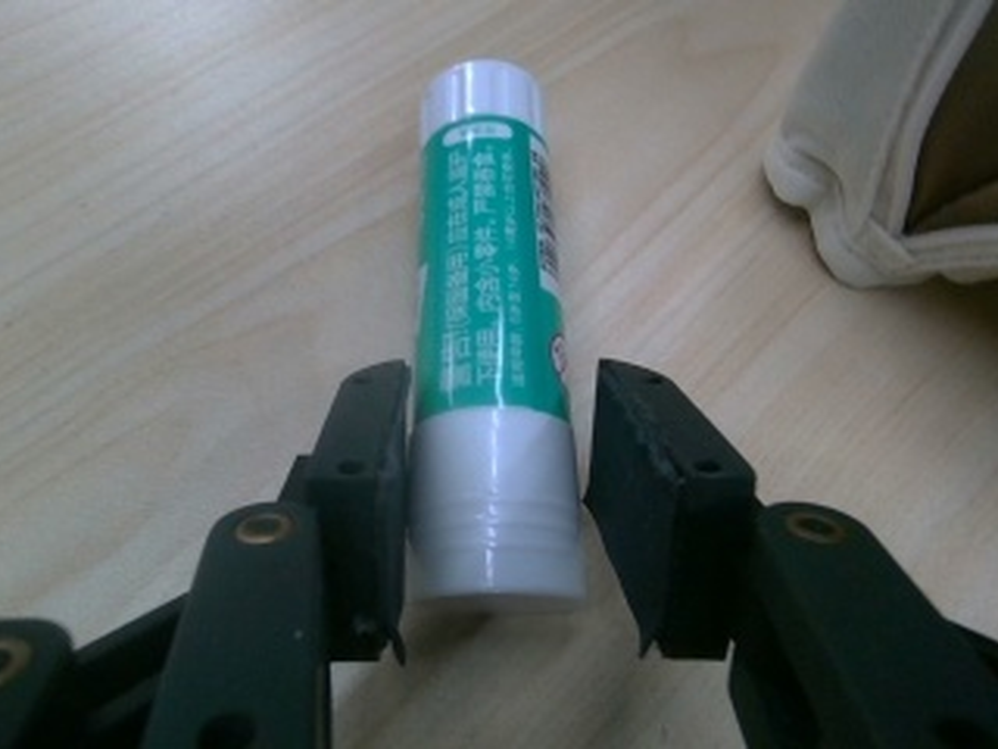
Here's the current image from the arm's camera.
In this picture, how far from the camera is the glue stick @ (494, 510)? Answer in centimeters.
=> Approximately 8.4 centimetres.
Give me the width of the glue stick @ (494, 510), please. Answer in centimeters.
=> Approximately 2.1 centimetres.
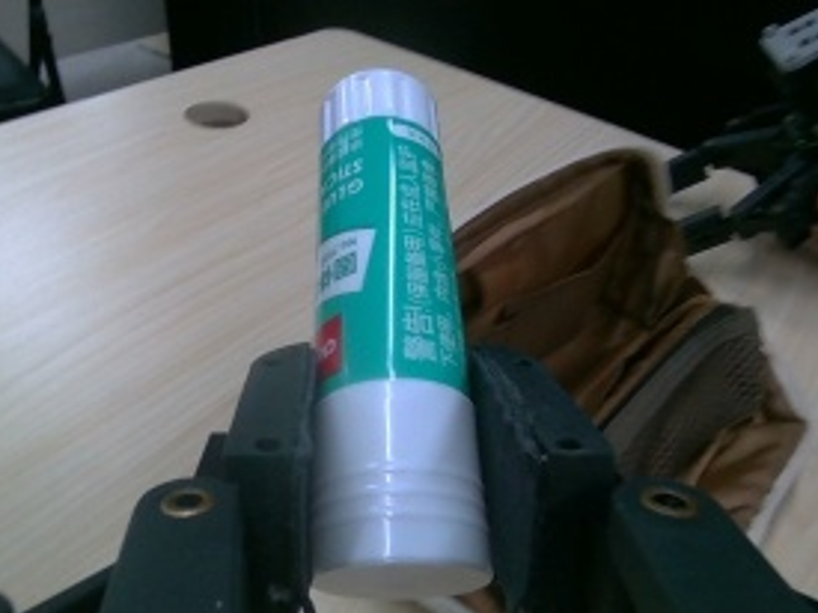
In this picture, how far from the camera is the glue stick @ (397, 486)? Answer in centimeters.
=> Approximately 8.5 centimetres.
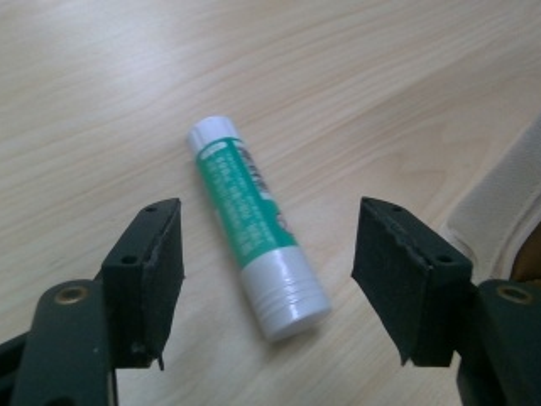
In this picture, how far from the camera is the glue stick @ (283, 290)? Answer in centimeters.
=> Approximately 13.2 centimetres.
